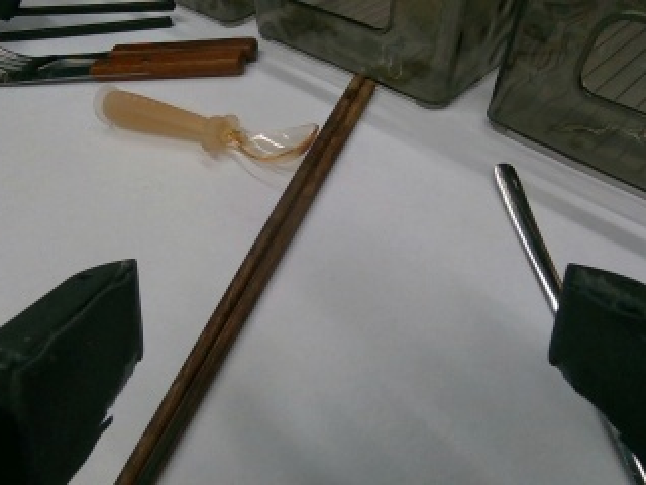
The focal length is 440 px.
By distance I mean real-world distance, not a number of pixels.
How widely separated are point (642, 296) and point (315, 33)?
0.233m

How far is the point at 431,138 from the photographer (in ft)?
0.704

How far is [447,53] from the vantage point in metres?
0.210

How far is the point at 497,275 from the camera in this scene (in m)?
0.162

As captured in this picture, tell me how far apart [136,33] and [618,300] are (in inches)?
13.70

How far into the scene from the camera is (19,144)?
0.235m

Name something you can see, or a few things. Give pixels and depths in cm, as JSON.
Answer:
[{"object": "thin metal stick", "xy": [523, 229], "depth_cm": 17.5}]

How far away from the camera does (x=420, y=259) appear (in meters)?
0.168

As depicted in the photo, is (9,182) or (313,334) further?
(9,182)

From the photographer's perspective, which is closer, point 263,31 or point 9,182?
point 9,182

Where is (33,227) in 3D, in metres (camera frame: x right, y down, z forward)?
(-0.131, -0.007, 0.191)

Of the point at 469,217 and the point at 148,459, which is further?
the point at 469,217

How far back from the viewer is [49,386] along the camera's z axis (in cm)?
5.6

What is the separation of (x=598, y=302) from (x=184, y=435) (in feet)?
0.373

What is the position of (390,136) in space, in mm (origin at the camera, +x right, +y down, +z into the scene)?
(33, -52, 217)

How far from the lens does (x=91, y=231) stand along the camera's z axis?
18.7cm

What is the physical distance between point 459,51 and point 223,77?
0.137 m

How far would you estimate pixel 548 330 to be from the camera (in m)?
0.147
